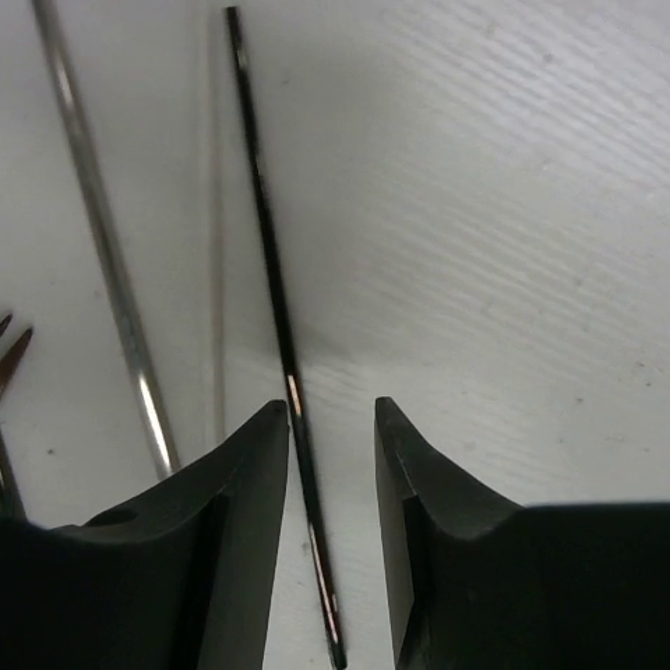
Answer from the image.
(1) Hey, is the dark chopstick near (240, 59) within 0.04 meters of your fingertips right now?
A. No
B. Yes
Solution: A
